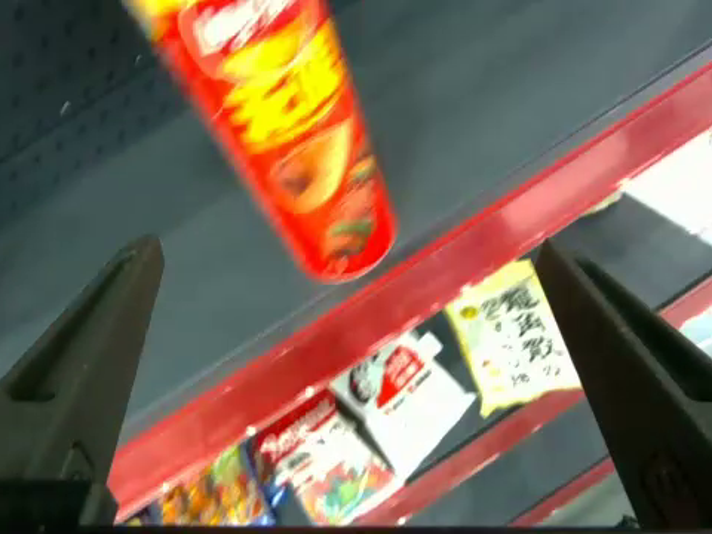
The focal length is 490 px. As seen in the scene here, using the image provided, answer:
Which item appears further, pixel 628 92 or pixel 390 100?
pixel 390 100

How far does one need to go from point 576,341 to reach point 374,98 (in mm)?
310

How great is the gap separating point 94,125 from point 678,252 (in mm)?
729

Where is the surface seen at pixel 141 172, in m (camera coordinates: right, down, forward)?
(-0.195, -0.086, 0.430)

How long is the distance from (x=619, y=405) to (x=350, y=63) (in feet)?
1.27

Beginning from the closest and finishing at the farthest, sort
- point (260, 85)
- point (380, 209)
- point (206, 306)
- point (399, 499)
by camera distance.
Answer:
point (260, 85), point (380, 209), point (206, 306), point (399, 499)

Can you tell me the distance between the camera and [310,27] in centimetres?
18.5

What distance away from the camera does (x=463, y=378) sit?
2.142ft

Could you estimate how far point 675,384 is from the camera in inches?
3.45

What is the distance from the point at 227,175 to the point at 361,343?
0.607ft

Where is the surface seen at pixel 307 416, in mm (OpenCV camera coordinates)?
(-64, 197, 637)

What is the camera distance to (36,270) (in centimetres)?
39.4

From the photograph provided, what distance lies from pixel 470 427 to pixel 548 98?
430 mm

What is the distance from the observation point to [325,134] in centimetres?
21.5

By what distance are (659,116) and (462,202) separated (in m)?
0.13

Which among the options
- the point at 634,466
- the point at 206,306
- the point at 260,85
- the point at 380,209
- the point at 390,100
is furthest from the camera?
the point at 390,100

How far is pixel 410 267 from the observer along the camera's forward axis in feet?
0.96

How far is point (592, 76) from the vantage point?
12.92 inches

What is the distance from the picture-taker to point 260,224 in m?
0.34

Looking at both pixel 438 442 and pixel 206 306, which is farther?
pixel 438 442

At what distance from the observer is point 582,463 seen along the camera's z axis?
930mm

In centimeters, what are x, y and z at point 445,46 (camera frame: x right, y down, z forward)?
(7.1, -17.6, 39.9)

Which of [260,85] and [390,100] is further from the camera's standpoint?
[390,100]
